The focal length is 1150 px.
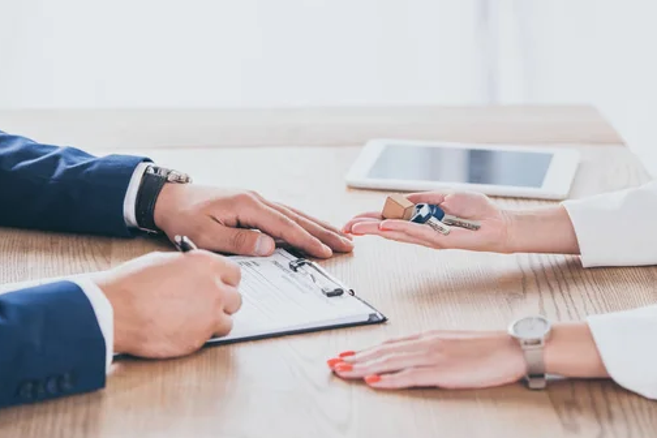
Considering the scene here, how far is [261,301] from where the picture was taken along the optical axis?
4.62ft

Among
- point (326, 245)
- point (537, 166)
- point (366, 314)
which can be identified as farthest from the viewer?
point (537, 166)

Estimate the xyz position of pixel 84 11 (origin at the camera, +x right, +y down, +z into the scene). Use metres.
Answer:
(-0.74, -0.63, 3.51)

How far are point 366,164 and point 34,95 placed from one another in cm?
196

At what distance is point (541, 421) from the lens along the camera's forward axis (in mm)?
1125

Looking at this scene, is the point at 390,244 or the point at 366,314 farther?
the point at 390,244

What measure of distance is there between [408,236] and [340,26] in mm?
2063

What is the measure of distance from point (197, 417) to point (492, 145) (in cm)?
106

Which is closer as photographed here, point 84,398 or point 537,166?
point 84,398

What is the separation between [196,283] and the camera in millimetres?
1302

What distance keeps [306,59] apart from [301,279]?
86.7 inches

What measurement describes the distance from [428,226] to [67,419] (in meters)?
0.62

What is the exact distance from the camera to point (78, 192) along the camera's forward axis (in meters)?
1.72

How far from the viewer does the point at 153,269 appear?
4.30 feet

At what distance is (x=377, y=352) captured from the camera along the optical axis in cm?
124

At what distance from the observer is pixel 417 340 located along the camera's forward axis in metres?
1.25

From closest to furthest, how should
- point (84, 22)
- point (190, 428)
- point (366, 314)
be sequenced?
point (190, 428) < point (366, 314) < point (84, 22)

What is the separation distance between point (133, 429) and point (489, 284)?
55 centimetres

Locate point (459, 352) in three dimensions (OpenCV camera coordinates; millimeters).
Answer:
(139, 142, 1218)

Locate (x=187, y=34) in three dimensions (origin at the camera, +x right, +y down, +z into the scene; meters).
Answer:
(-0.43, -0.57, 3.54)

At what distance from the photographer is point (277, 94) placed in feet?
12.0

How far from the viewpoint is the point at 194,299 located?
1.29 metres

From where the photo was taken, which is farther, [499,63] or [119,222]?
[499,63]
